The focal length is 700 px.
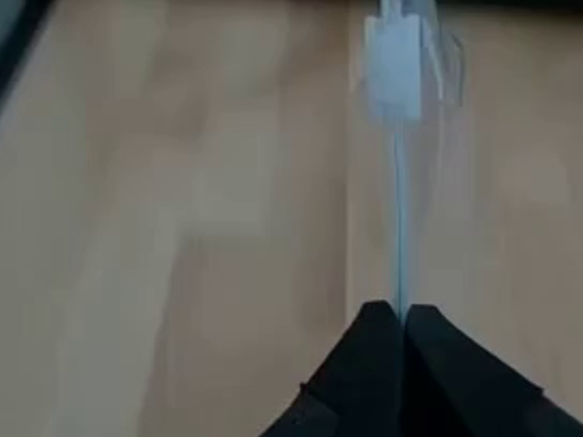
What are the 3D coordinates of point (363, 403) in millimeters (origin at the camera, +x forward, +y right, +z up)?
(70, 7, -19)

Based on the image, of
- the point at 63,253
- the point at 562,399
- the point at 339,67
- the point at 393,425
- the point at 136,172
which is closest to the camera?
the point at 393,425

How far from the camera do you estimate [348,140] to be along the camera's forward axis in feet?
1.35

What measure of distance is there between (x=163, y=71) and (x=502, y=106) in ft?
0.71

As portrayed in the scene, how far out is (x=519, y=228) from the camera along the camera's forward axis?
372mm

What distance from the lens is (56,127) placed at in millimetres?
406

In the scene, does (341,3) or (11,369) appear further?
(341,3)

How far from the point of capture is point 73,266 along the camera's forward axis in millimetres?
344

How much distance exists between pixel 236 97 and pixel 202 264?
12.8 cm

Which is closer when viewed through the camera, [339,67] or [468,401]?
[468,401]

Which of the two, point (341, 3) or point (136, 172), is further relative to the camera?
point (341, 3)

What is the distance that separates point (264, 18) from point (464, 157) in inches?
7.08

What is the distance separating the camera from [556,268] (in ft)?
1.17

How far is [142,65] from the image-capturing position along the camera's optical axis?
0.45 meters

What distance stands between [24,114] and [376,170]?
20.8 cm

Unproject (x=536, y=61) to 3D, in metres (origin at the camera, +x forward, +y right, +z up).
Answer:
(0.471, 0.171, 0.109)

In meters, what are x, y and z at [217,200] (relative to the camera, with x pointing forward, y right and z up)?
(0.376, -0.039, 0.010)

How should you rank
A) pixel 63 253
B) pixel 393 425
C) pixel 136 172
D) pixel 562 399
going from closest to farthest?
pixel 393 425 → pixel 562 399 → pixel 63 253 → pixel 136 172

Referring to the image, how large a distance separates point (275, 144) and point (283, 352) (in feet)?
0.45

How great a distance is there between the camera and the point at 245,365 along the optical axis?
313 mm

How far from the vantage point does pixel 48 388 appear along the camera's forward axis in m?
0.30

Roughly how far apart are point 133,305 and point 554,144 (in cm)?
26.5

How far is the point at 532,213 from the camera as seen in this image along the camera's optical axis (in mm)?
380
